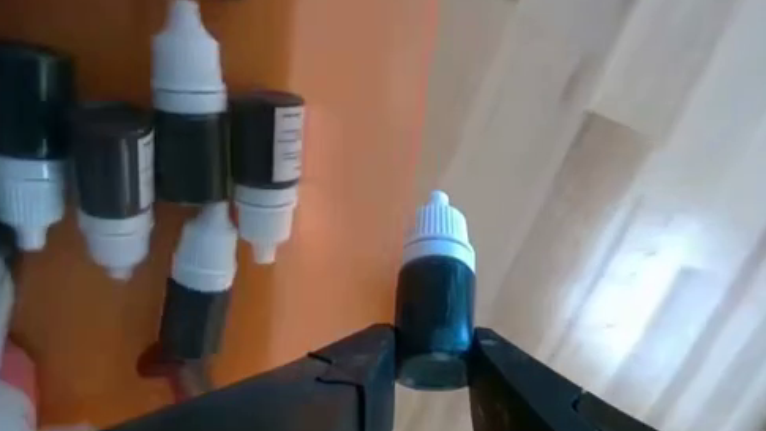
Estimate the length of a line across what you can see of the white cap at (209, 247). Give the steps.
True size ≈ 1.5 cm
Edge pixels: (179, 247), (236, 247)
Size in the image = 236 - 179 = 57 px
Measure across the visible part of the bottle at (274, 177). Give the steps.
True size ≈ 1.7 cm
Edge pixels: (232, 177), (299, 177)
Size in the image = 299 - 232 = 67 px
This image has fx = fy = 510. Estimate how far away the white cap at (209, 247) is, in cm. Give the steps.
Depth = focal length * true size / size in the image = 510 * 1.5 / 57 = 13.4 cm
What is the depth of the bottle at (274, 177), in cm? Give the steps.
Depth = focal length * true size / size in the image = 510 * 1.7 / 67 = 12.9 cm
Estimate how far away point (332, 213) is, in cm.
16.2
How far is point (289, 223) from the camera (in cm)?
14.4
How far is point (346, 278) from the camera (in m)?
0.173
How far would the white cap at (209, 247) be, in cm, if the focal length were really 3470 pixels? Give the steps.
Depth = focal length * true size / size in the image = 3470 * 1.5 / 57 = 91.3 cm
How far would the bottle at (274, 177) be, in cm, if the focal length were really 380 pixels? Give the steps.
Depth = focal length * true size / size in the image = 380 * 1.7 / 67 = 9.6 cm
